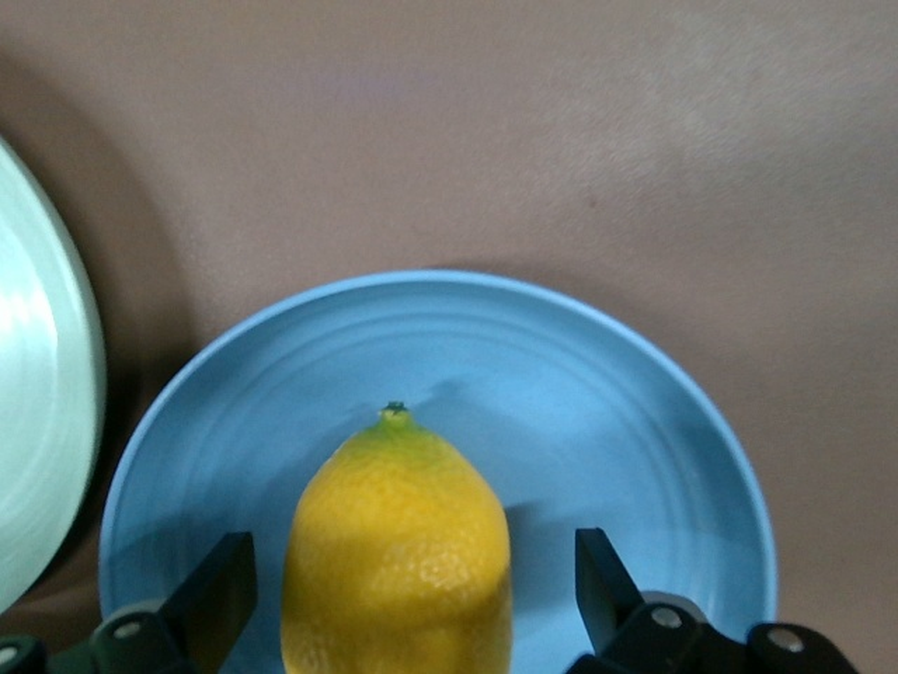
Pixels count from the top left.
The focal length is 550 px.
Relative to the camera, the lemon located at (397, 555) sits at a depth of 11.9 cm.
